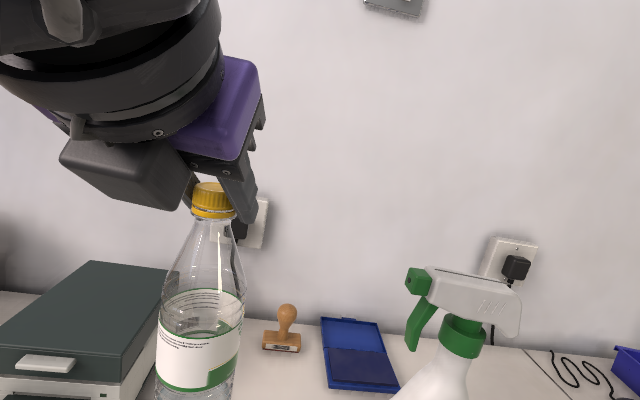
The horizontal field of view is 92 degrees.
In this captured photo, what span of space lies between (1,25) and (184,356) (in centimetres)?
22.3

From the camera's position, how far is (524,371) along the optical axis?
1.850 feet

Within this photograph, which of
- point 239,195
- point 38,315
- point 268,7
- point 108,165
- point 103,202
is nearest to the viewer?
point 108,165

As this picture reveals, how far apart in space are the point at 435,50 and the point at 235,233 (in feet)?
1.357

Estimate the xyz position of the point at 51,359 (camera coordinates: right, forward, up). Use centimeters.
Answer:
(-25.1, 28.9, -14.9)

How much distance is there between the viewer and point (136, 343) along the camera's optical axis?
332mm

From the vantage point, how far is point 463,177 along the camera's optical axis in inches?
20.97

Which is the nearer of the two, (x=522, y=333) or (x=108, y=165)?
(x=108, y=165)

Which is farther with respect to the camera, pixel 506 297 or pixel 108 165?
pixel 506 297

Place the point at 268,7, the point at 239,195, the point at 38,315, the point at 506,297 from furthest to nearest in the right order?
1. the point at 268,7
2. the point at 38,315
3. the point at 506,297
4. the point at 239,195

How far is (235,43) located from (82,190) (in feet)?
1.069

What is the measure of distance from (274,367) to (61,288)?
294 millimetres

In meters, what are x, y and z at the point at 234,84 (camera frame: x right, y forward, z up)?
(-0.033, 0.119, 0.044)

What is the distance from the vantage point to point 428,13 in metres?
0.457

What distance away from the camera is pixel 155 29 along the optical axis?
0.083 metres

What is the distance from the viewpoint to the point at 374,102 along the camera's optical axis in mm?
485

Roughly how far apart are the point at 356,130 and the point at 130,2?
44.3cm

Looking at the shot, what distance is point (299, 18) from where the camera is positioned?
443mm

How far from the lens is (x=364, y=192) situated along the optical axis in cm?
52.3

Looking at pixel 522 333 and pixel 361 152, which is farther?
pixel 522 333

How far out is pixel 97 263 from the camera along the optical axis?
0.435 m

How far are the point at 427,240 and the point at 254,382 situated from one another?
1.184 feet

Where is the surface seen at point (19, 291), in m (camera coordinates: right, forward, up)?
(-0.499, 0.514, -0.152)
